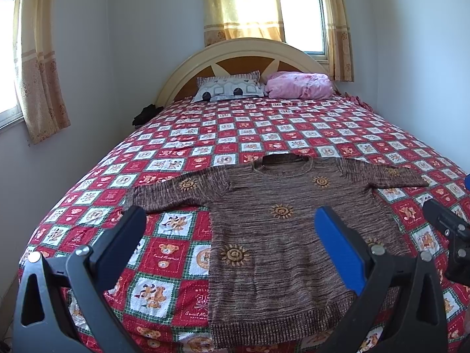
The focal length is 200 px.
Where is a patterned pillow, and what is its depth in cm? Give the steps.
Position in the image: (223, 88)
Edge pixels: (198, 91), (261, 85)
Apparent span = √((261 - 198)² + (91 - 85)²) = 63 px
Real span ≈ 55.7 cm
Distance = focal length × real span / apparent span = 200 × 55.7 / 63 = 176.8 cm
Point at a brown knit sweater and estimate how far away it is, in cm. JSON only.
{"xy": [276, 287], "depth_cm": 26.4}
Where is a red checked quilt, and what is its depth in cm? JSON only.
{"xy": [159, 297], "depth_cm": 26.0}
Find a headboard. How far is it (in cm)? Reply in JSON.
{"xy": [247, 54], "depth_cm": 178.7}
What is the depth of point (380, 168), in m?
0.518
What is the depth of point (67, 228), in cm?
39.2
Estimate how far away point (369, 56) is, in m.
1.720
